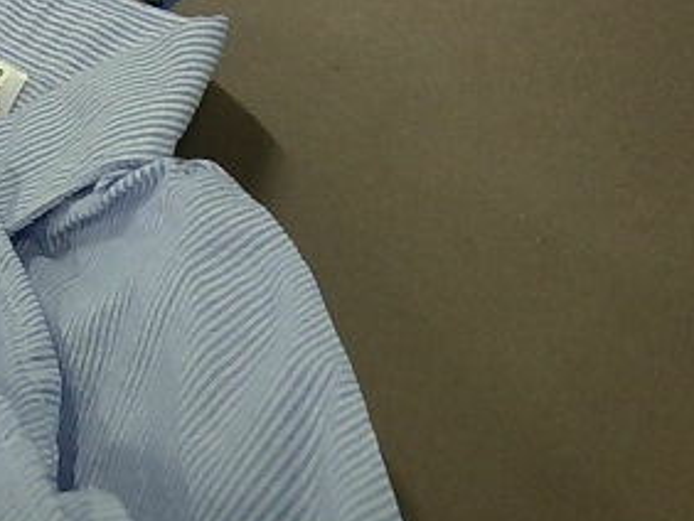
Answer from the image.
Looking through the camera, point [131, 495] is about 25.4 centimeters away.
Of point [483, 335] and point [79, 13], the one farther from the camera is point [79, 13].
From where the picture was taken, point [82, 94] is about 32.2 centimeters away.
The distance of point [131, 495] from point [500, 106] is about 13.9 centimeters.
Point [230, 62] and point [316, 160] are 4.4 centimeters apart.
The camera depth at point [316, 160] is 31.4 centimeters.
